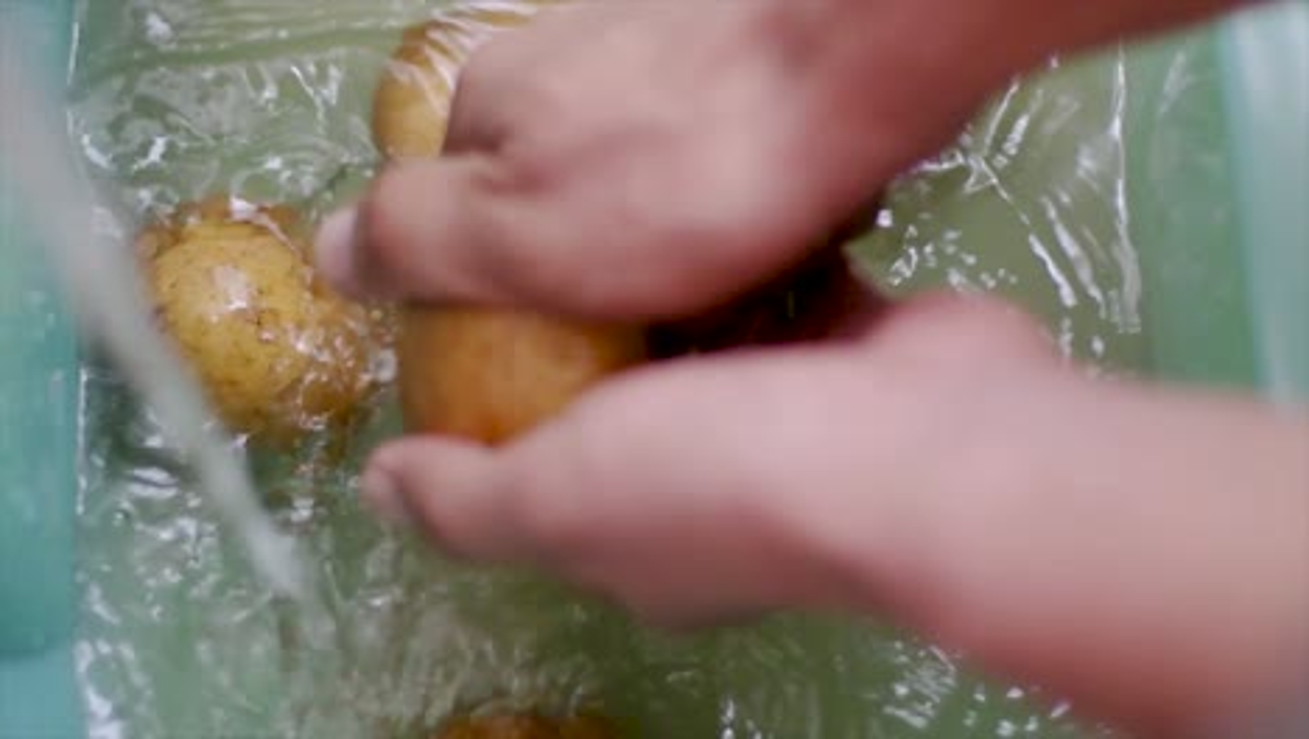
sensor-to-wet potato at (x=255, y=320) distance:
0.668 m.
